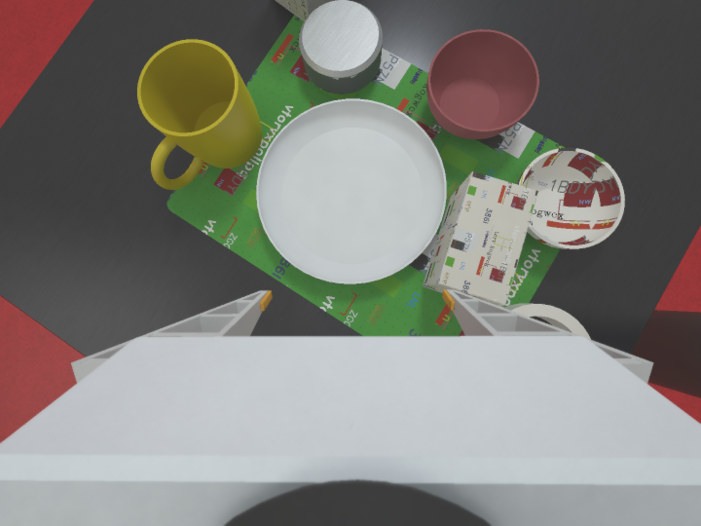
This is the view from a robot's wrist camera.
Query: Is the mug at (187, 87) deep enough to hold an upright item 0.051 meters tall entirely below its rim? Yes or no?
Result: Yes.
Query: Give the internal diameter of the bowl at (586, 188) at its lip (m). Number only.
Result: 0.089
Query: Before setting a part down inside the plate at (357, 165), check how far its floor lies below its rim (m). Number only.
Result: 0.018
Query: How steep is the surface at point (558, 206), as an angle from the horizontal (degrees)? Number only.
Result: 0
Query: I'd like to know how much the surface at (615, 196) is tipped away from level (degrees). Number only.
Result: 80
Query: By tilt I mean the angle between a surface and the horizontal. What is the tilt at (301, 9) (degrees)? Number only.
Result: 90
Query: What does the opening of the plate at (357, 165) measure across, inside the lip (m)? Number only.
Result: 0.185
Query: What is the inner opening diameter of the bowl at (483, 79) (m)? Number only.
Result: 0.097
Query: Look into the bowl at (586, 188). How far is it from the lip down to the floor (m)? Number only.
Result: 0.031
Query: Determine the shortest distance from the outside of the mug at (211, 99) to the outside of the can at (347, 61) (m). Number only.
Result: 0.066
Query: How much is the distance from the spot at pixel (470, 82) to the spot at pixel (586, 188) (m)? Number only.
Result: 0.160
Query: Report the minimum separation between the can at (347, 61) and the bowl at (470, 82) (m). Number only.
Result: 0.055
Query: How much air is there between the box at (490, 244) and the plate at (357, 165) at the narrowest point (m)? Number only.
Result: 0.005
